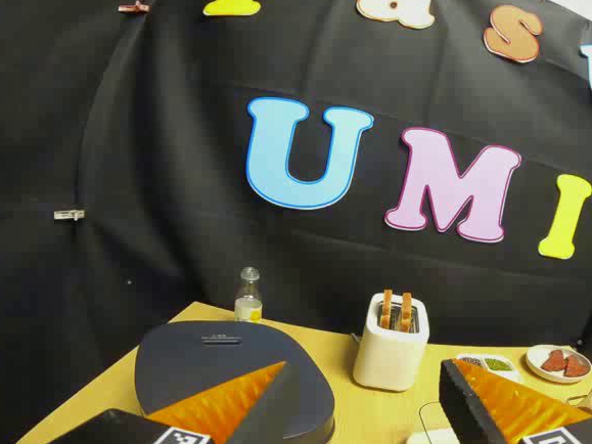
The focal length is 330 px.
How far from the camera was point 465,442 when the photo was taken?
84 millimetres

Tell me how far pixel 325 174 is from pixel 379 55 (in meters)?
0.398

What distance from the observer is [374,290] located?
0.833 m

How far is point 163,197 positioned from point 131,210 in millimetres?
121

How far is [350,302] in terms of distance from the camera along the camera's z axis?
84.5cm

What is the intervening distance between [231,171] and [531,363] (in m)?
0.970

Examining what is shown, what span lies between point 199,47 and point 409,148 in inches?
28.09

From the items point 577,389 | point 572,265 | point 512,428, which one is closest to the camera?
point 512,428

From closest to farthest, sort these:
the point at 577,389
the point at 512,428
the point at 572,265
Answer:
the point at 512,428, the point at 577,389, the point at 572,265

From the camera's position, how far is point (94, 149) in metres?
0.840

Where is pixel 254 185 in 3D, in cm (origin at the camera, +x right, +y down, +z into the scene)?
(-11.2, -10.7, 85.2)

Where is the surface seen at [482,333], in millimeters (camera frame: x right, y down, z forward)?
(519, 375, 781)

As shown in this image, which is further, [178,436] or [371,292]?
[371,292]

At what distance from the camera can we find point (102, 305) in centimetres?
88.0

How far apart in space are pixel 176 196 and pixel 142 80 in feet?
1.433

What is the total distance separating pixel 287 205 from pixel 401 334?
1.512 ft

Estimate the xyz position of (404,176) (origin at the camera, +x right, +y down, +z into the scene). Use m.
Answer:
(0.272, -0.132, 0.787)

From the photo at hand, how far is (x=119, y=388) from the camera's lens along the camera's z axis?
18.05 inches

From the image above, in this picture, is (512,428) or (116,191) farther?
(116,191)

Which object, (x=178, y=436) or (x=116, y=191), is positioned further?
(x=116, y=191)

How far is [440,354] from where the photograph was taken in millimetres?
710

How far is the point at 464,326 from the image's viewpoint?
0.791 metres

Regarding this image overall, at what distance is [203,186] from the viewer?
861 millimetres
